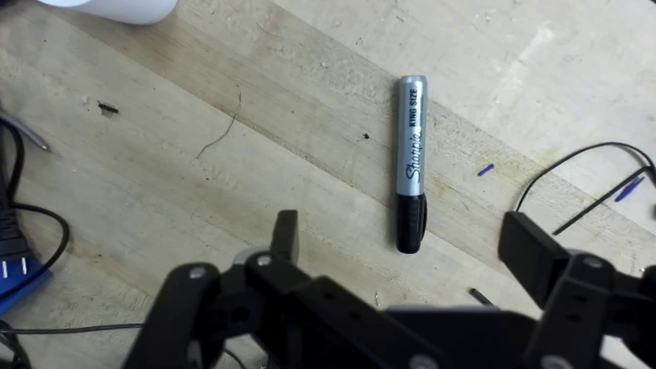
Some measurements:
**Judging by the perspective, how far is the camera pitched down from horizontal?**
76 degrees

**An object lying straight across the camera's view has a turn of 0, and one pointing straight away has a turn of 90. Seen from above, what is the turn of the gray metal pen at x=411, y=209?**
87 degrees

